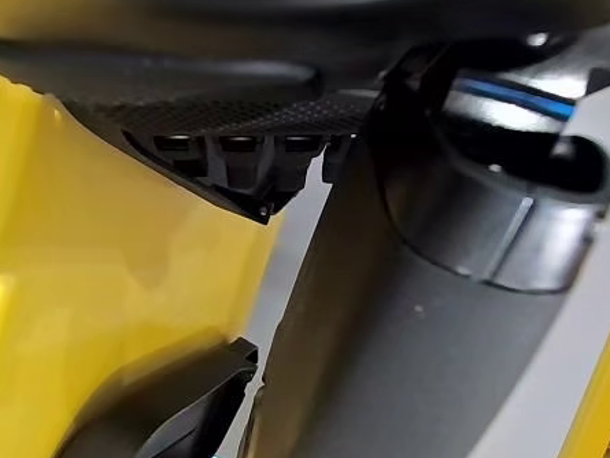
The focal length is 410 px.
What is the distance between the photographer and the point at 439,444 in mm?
68

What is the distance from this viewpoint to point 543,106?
53mm

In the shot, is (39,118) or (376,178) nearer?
(376,178)

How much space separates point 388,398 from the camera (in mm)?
64

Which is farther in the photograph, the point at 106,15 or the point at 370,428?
the point at 370,428

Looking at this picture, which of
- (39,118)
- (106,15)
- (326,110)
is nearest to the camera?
(106,15)

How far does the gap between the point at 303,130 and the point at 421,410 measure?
0.05 m

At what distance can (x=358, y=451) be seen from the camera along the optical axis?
69 millimetres

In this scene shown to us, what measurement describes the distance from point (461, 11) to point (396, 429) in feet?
0.19

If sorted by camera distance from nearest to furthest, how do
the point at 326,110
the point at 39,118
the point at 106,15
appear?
the point at 106,15, the point at 326,110, the point at 39,118

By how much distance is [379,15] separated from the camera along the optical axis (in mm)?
45

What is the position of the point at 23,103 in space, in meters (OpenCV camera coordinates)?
(-0.074, -0.033, 0.101)

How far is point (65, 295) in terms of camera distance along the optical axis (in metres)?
0.14

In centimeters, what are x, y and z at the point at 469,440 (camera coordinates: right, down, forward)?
(2.6, 3.3, 6.9)

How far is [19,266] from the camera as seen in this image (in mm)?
119

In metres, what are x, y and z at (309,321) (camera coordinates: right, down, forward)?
(0.001, 0.015, 0.068)

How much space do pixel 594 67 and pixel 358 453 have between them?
0.211 feet

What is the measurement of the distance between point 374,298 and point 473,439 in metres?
0.03

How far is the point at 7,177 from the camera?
10.6 cm

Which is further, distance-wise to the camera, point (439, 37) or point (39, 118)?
point (39, 118)

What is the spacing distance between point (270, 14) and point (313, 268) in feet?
0.13

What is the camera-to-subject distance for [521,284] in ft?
0.18
